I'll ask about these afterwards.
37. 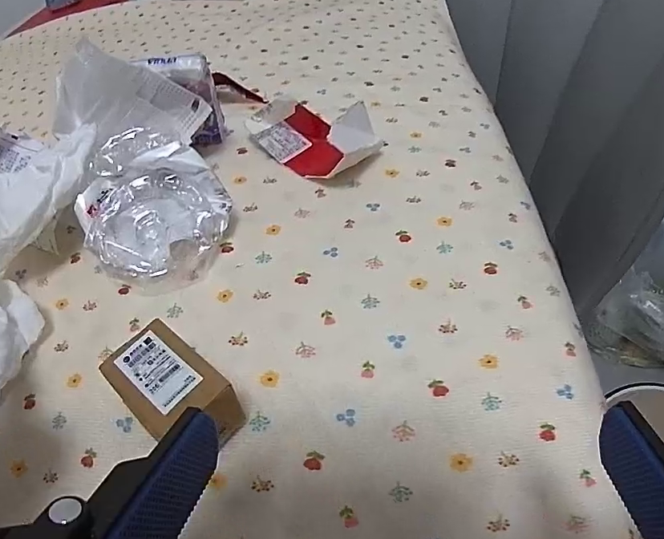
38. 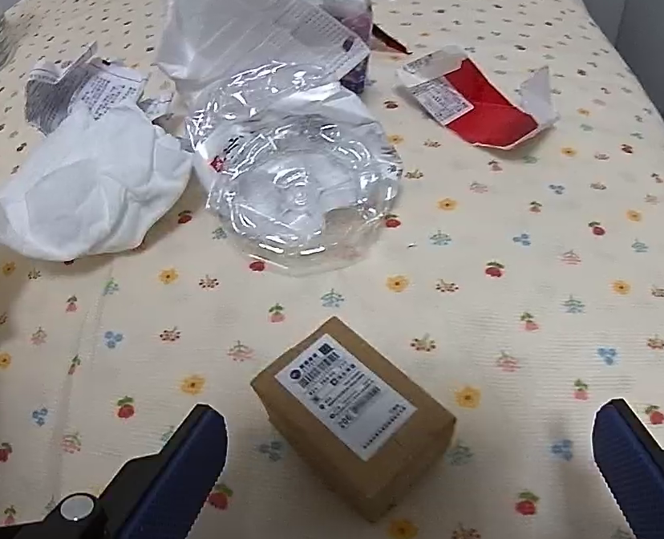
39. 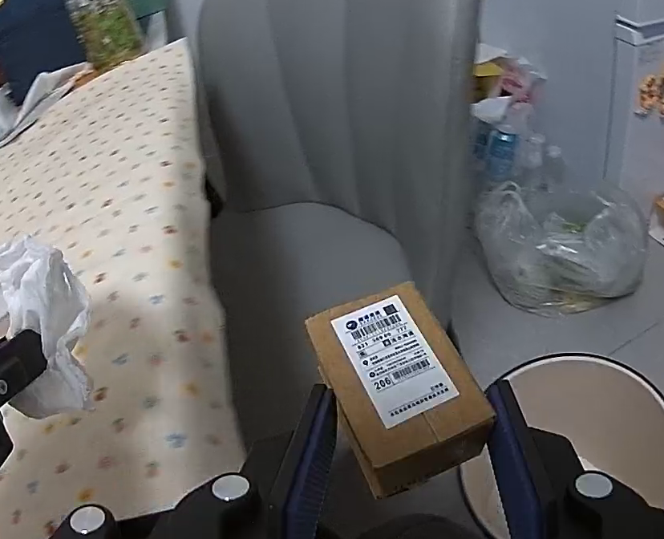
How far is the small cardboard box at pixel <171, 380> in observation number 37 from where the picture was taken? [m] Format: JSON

{"value_m": 0.162}

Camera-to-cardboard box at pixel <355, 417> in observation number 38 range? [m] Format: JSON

{"value_m": 0.118}

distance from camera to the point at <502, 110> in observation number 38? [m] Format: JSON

{"value_m": 0.245}

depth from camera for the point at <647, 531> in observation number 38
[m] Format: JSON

{"value_m": 0.071}

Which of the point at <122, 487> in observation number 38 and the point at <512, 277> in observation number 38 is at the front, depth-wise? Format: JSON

{"value": "point at <122, 487> in observation number 38"}

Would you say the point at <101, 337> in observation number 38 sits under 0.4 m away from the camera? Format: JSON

{"value": true}

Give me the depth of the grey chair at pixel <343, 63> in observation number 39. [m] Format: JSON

{"value_m": 0.593}

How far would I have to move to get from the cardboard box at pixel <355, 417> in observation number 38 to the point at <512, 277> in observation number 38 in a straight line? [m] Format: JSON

{"value_m": 0.091}

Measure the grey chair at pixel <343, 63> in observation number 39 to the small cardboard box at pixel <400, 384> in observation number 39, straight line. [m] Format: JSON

{"value_m": 0.561}

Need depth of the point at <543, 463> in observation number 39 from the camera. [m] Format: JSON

{"value_m": 0.081}

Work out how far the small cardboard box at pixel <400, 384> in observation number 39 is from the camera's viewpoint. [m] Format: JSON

{"value_m": 0.112}

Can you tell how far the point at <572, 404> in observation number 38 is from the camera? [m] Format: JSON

{"value_m": 0.143}

